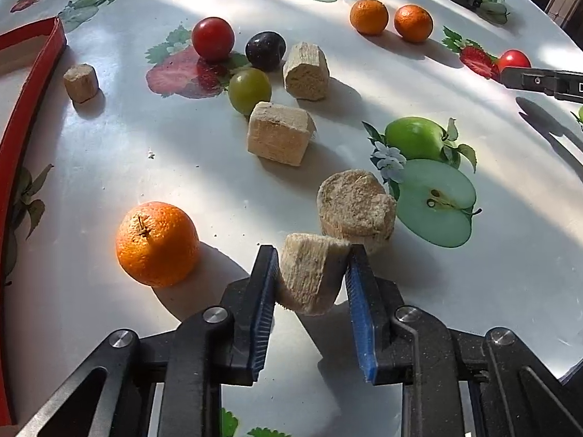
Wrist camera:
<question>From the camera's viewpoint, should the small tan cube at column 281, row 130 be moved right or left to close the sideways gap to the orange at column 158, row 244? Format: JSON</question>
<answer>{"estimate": "left"}</answer>
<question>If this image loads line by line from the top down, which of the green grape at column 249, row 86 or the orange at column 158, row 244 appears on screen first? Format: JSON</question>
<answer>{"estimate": "the green grape"}</answer>
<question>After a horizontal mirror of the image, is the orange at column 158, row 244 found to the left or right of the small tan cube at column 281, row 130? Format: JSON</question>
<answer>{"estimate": "right"}</answer>
